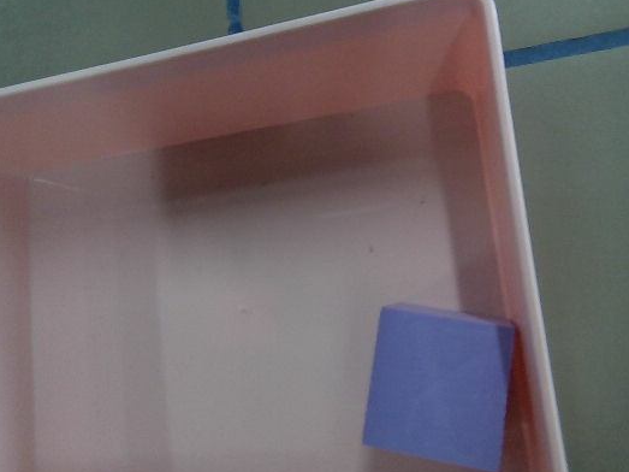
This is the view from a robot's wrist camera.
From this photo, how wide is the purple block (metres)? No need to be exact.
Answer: 0.06
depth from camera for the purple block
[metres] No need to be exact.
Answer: 0.24
